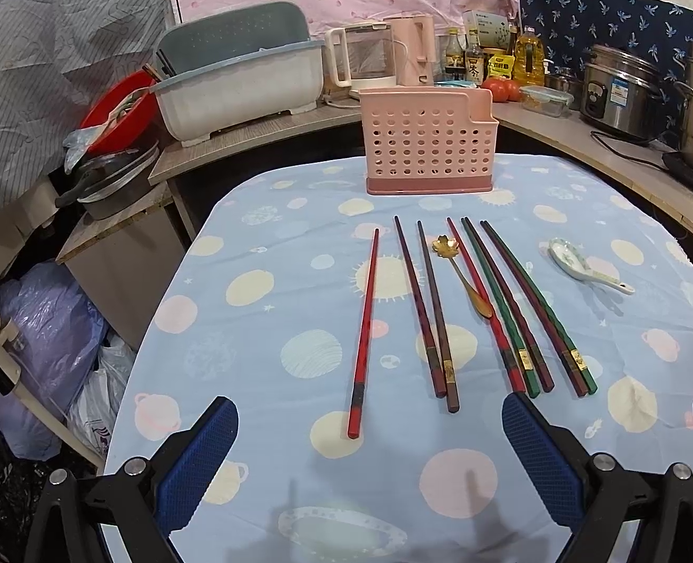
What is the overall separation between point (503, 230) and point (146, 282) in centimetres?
78.4

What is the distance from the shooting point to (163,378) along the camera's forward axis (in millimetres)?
238

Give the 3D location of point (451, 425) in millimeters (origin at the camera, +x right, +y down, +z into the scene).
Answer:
(67, 92, 186)

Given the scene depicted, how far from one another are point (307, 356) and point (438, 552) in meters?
0.169

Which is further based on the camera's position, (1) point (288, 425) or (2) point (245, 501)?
(1) point (288, 425)

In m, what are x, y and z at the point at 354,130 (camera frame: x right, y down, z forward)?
(0.015, -0.350, 0.697)

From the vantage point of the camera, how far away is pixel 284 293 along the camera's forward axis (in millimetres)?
304

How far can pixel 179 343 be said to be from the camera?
0.878ft

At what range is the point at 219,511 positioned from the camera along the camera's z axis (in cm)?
15.6

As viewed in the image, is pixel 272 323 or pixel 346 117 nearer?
pixel 272 323

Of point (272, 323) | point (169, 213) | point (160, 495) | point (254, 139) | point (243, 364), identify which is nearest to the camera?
point (160, 495)

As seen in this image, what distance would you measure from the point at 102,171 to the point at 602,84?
4.115 ft

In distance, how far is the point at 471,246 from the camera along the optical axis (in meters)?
0.327

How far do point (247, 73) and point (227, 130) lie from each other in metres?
0.159

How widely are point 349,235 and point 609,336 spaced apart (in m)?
0.290

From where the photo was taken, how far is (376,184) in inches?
17.13

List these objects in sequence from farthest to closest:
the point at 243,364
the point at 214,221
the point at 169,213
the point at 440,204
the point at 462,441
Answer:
the point at 169,213
the point at 214,221
the point at 440,204
the point at 243,364
the point at 462,441

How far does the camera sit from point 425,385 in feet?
0.696

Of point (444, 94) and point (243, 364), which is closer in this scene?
point (243, 364)

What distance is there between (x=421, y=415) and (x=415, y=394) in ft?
0.053

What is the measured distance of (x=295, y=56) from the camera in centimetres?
58.0

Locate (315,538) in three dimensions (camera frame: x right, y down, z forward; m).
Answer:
(-0.021, 0.145, 0.141)

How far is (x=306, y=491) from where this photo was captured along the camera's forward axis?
0.165 meters
